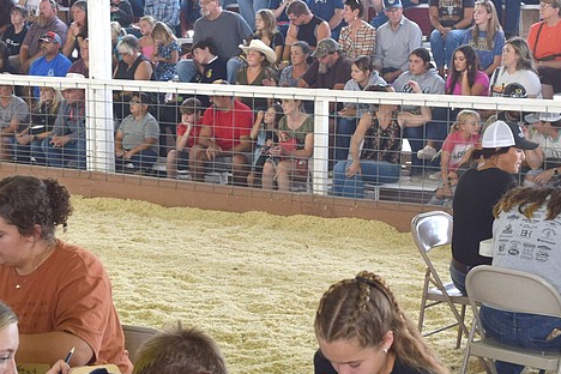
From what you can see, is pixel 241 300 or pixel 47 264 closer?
pixel 47 264

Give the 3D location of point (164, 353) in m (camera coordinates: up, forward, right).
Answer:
(-0.36, 2.76, -0.25)

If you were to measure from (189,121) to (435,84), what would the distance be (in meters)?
2.20

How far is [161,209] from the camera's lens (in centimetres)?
1096

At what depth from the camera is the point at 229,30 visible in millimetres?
11993

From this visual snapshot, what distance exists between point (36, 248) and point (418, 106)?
5.97 m

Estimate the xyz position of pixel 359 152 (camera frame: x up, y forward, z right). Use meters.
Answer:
(0.27, 10.04, 0.63)

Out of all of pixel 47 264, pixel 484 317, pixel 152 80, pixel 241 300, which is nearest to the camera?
pixel 47 264

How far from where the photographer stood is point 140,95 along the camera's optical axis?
11566 millimetres

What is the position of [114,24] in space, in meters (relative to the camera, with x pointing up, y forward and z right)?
(1.73, 13.36, -1.77)

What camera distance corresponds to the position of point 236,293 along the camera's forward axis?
312 inches

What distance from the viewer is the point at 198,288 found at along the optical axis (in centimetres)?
803

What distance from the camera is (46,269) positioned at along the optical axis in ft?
13.8

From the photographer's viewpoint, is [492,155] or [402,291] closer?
[492,155]

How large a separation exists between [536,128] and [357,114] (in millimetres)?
1531

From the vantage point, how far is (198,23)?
12190 mm

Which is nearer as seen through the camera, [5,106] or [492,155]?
[492,155]

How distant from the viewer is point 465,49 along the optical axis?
10.1 meters

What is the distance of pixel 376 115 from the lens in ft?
32.8

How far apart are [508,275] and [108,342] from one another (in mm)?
1814

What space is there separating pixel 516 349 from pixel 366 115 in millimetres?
4789

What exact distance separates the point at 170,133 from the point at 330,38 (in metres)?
1.71

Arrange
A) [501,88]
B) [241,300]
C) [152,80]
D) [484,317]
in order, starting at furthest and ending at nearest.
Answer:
[152,80], [501,88], [241,300], [484,317]
